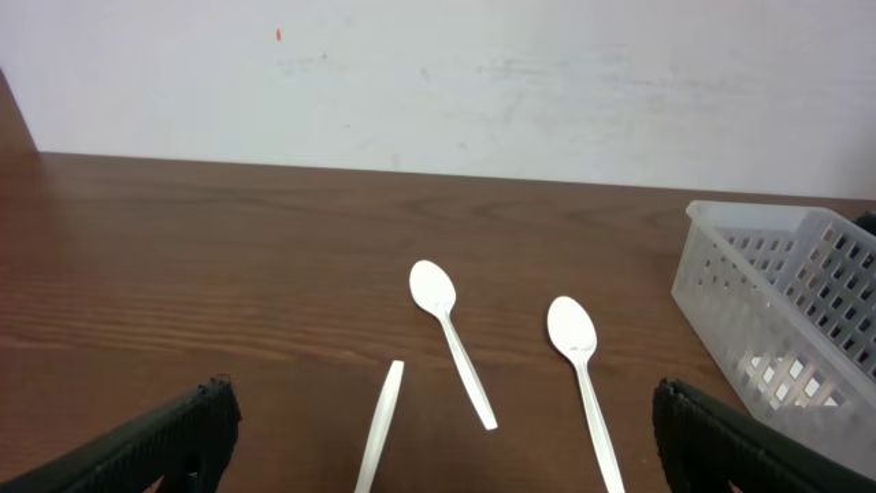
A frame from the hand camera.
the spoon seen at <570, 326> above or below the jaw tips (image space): above
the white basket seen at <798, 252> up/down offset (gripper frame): down by 4.0 inches
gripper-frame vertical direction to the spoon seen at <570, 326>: down
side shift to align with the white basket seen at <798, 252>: right by 12.3 inches
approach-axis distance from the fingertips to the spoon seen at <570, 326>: 8.7 inches
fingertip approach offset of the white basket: 10.8 inches
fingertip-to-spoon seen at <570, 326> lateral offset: right by 4.1 inches
